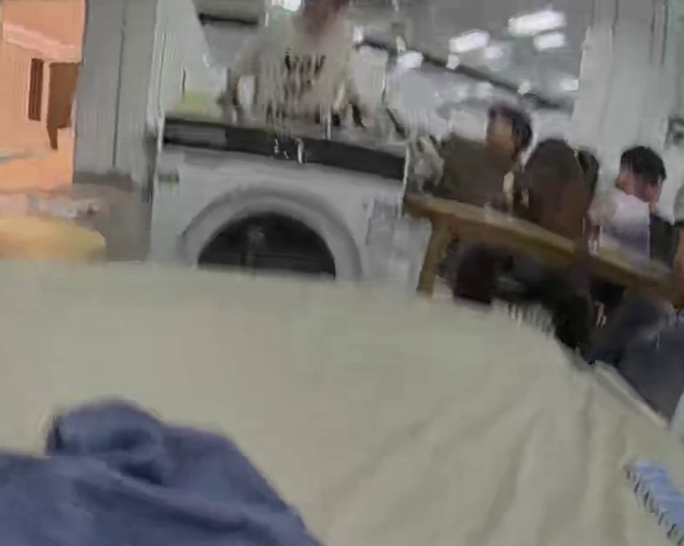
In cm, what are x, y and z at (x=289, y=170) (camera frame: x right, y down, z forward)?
(-11.2, -23.8, 115.8)

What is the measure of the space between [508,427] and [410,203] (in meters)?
0.80

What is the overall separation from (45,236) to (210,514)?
164.3cm

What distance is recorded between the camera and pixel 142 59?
17.461ft

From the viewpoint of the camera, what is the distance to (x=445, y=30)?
261.57 inches

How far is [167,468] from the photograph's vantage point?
267 millimetres

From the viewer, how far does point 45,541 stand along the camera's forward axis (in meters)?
0.20

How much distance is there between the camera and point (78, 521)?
0.21m

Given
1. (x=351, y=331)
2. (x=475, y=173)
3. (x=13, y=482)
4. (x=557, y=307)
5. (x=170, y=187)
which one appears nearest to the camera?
(x=13, y=482)

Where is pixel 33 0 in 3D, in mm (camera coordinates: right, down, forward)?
(-3324, -3564, 4816)

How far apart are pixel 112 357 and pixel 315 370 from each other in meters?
0.23

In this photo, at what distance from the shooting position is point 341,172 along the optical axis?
118.7cm

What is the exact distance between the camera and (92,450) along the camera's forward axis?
0.26 meters

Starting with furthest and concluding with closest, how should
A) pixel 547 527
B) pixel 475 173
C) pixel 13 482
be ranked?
pixel 475 173 > pixel 547 527 > pixel 13 482

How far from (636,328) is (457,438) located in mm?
1124

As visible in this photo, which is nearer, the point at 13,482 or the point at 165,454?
the point at 13,482

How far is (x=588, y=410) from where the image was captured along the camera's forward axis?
0.65 m

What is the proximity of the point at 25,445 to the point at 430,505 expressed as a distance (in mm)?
320

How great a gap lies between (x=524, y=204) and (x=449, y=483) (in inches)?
44.88

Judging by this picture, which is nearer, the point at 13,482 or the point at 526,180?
the point at 13,482

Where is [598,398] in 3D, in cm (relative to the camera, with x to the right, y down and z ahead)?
(40.8, 16.6, 71.8)

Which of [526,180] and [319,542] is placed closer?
[319,542]

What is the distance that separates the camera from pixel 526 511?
0.39 metres
